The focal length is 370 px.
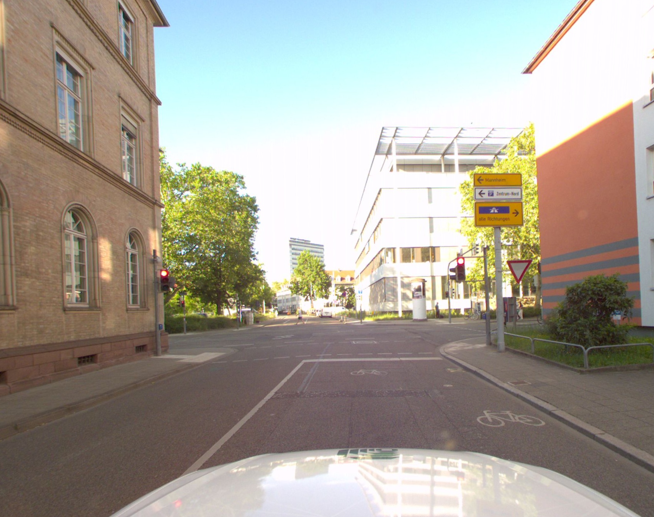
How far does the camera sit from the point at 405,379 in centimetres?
763

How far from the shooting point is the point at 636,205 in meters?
11.2

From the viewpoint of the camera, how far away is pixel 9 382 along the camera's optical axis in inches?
317

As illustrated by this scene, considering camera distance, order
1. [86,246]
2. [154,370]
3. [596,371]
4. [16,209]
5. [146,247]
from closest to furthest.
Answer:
[596,371] → [16,209] → [154,370] → [86,246] → [146,247]

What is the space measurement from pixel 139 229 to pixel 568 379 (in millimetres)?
14202

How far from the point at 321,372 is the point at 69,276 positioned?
736cm

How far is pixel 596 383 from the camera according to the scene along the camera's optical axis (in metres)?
5.93

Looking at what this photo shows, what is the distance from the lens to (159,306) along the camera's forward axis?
50.1 feet

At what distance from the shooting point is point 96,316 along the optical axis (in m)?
11.3

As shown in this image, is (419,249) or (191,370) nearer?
(191,370)

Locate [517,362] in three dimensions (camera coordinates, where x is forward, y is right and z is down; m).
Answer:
(8.61, 4.80, 2.54)

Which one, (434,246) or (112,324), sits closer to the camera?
(112,324)

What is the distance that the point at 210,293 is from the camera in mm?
44686

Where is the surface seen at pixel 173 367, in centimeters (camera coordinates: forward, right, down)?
(1119, -447, 323)

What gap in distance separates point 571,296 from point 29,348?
12.7 m

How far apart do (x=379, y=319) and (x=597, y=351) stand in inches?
1285

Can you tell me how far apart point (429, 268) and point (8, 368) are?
43.4 meters

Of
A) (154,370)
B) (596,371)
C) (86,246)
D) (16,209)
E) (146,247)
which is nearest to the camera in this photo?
(596,371)

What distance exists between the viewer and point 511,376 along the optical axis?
731cm

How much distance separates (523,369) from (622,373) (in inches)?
71.6

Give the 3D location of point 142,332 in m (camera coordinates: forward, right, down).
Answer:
(13.81, -6.51, 2.69)

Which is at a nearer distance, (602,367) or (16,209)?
(602,367)

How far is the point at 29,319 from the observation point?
889 cm
